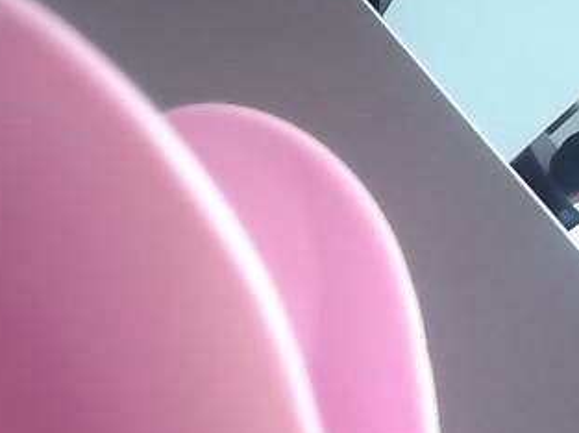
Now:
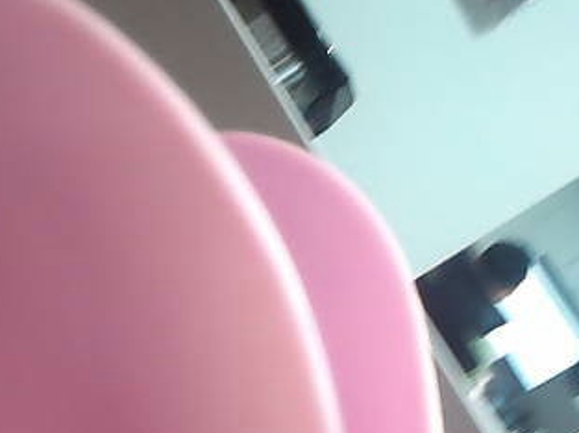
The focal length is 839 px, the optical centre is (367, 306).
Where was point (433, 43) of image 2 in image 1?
out of view
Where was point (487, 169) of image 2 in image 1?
[548, 47]
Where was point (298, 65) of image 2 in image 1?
out of view
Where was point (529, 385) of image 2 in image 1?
out of view
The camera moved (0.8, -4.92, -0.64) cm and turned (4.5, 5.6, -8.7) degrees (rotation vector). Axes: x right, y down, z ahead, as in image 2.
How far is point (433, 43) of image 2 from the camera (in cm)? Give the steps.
In image 1: out of view, so can't triangulate
Depth by eye: about 165.3 cm
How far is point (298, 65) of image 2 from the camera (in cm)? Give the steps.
In image 1: out of view, so can't triangulate
Depth by eye: about 95.6 cm
